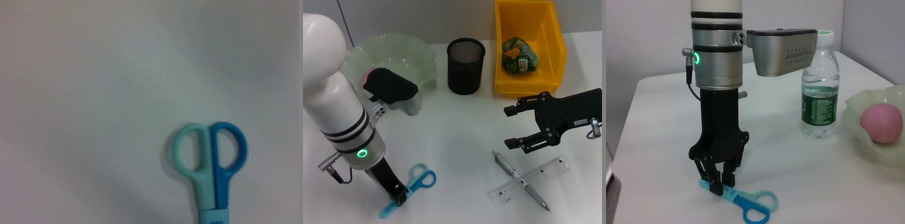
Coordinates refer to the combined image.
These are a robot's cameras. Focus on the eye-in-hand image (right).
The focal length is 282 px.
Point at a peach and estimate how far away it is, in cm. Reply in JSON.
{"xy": [884, 122], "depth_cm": 44.7}
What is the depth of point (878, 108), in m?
0.46
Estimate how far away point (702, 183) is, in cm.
41.8
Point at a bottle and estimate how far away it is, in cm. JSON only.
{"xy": [819, 90], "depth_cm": 45.3}
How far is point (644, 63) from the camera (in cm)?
78.9
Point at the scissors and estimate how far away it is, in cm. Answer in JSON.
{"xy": [751, 205], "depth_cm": 37.5}
